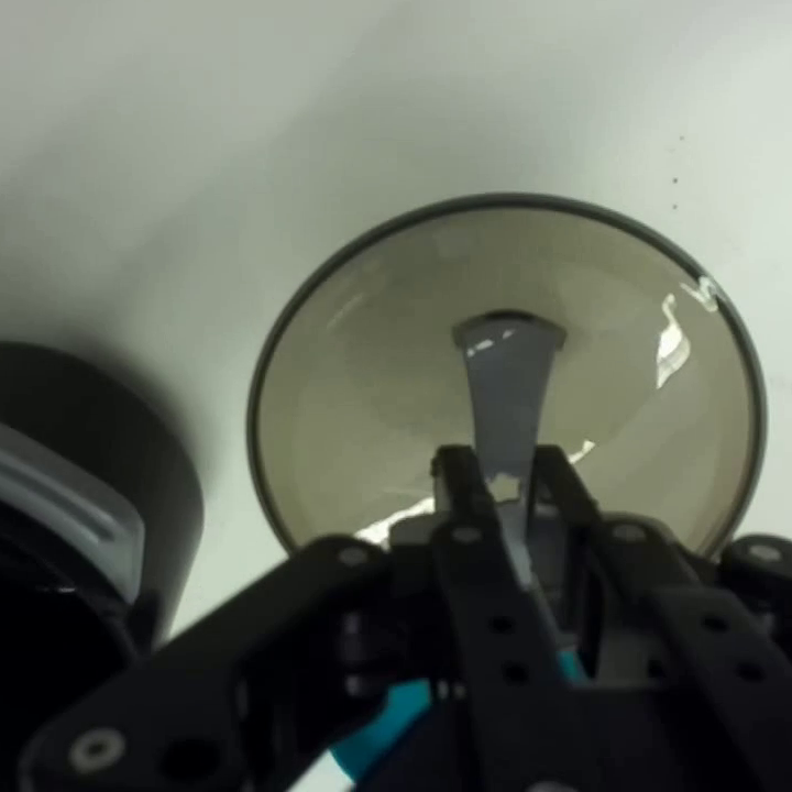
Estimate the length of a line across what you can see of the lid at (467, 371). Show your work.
Physical size: about 10.4 cm
Edge pixels: (257, 370), (759, 374)
Size in the image = sqrt((759 - 257)^2 + (374 - 370)^2) = 502 px
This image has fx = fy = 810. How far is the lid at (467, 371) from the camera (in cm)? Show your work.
Distance = focal length * physical size / size in the image = 810 * 10.4 / 502 = 16.8 cm
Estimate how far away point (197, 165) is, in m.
0.222
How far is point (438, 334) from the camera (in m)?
0.165
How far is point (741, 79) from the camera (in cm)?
20.5
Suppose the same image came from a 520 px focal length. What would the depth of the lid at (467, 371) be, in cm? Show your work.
Distance = focal length * physical size / size in the image = 520 * 10.4 / 502 = 10.8 cm
